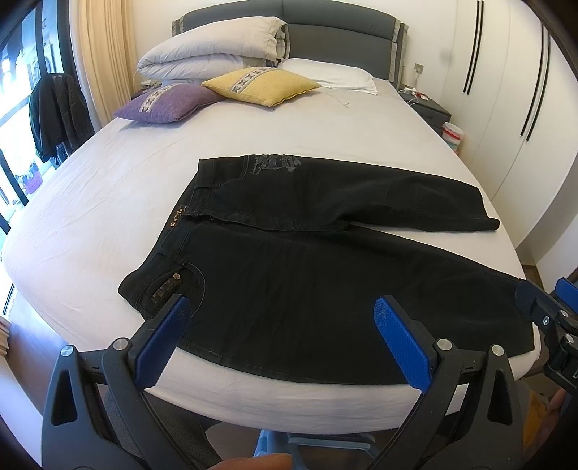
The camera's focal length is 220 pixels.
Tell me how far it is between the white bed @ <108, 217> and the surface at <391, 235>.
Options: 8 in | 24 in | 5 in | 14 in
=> 24 in
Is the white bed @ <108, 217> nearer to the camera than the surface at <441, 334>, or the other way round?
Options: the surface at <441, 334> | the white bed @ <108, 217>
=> the surface at <441, 334>
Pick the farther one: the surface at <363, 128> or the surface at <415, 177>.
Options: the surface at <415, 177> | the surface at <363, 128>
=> the surface at <363, 128>
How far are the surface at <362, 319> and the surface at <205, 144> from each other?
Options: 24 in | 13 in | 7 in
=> 24 in
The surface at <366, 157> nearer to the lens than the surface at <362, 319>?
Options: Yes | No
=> No
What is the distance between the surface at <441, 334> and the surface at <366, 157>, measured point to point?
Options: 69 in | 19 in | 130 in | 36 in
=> 19 in
